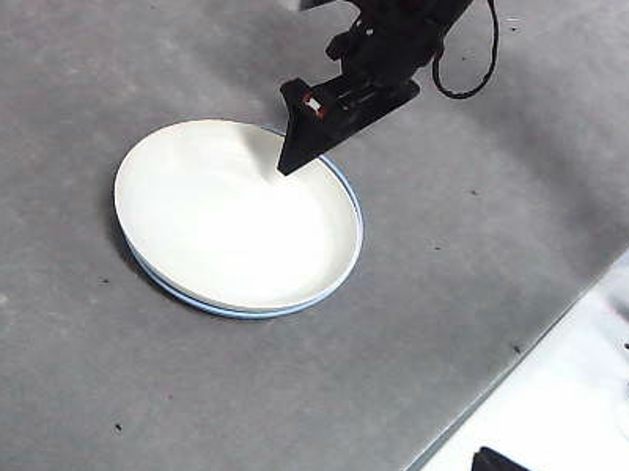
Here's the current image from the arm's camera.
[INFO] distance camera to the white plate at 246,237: 581mm
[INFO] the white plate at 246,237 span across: 202mm
